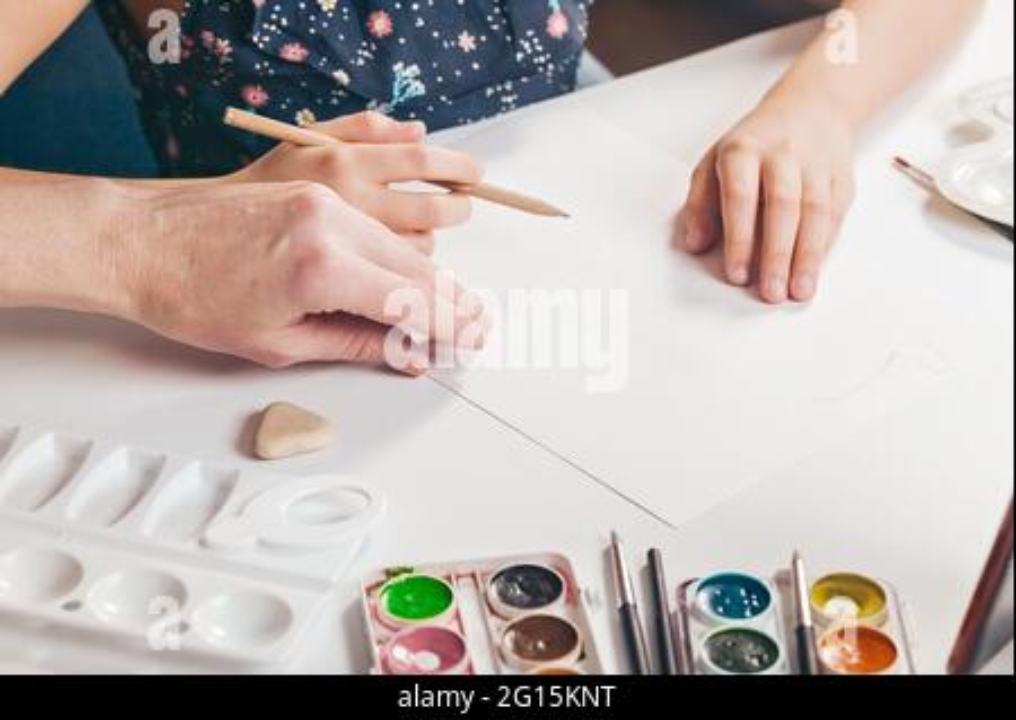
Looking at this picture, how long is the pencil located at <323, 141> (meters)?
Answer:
0.155m
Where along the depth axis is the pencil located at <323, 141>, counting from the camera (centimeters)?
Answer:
109.7cm
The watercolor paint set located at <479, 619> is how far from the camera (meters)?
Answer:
0.931m
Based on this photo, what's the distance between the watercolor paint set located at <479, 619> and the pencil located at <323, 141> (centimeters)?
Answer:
26.9cm
